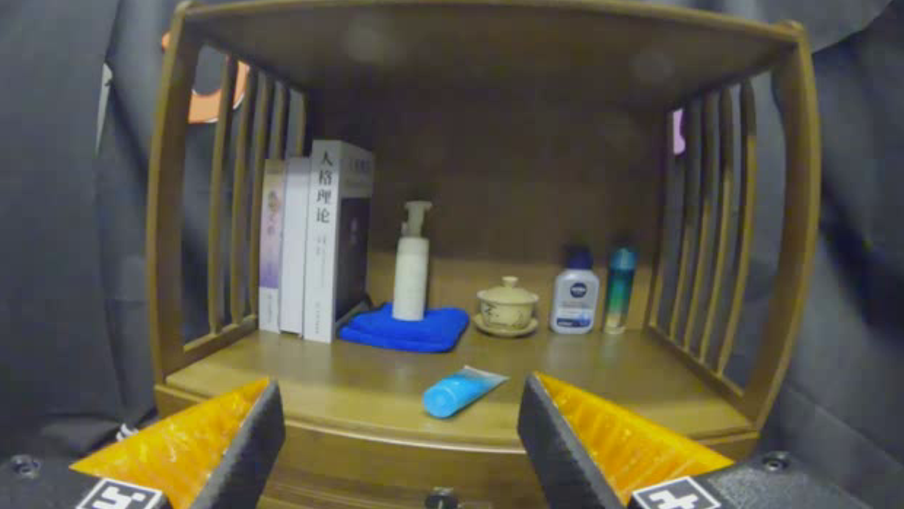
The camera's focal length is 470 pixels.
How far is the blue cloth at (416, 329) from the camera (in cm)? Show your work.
Real size: about 14.7 cm
Edge pixels: (343, 326), (463, 331)
Apparent size = sqrt((463 - 343)^2 + (331 - 326)^2) = 120 px
Depth = focal length * real size / apparent size = 470 * 14.7 / 120 = 57.6 cm
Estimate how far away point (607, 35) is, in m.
0.357
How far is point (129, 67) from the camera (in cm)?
102.6
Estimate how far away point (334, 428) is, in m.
0.330
